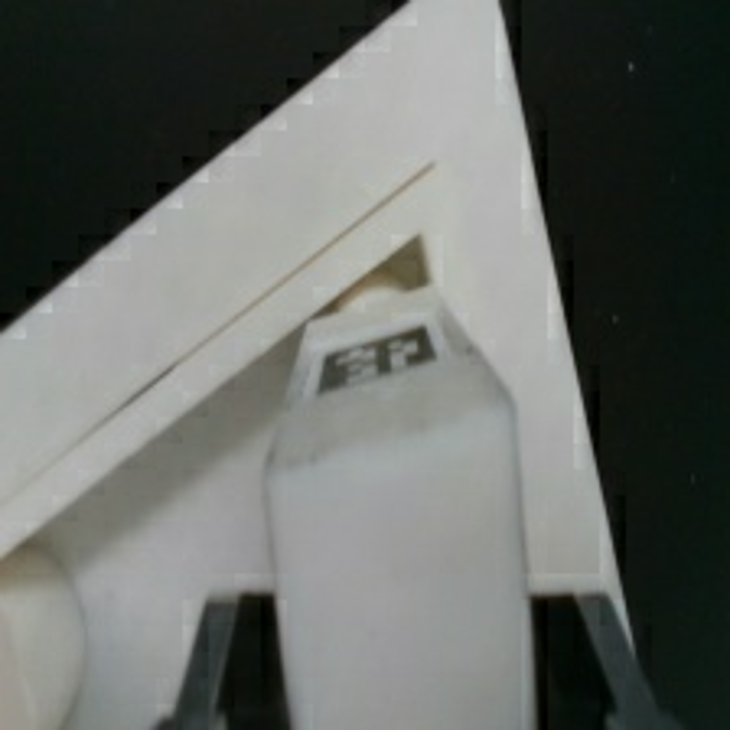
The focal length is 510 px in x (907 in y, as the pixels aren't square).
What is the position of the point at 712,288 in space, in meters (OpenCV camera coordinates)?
(0.103, -0.012, 0.155)

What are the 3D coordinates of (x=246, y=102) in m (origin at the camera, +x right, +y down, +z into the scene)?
(-0.035, -0.041, 0.146)

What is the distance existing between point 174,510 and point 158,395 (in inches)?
1.46

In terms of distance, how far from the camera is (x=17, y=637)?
0.13 m

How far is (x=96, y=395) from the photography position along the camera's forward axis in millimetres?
125

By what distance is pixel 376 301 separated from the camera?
0.13 meters

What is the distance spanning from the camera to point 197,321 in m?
0.12

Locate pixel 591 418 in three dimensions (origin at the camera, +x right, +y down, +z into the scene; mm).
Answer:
(68, 10, 159)

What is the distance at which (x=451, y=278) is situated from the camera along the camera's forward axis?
0.12m

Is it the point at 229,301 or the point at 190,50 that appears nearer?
the point at 229,301

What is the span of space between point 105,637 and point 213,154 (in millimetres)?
90

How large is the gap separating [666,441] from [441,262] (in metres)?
0.09

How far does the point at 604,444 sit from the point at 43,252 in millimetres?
170

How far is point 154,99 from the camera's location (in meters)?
0.14

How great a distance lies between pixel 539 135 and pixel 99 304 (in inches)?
4.70

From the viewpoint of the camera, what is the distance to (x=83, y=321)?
0.403 feet

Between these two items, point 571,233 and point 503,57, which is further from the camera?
point 571,233

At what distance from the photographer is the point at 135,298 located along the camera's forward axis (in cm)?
12.2

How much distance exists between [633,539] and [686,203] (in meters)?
0.06

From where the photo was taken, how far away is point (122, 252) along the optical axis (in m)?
0.12

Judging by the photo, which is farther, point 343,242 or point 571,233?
point 571,233
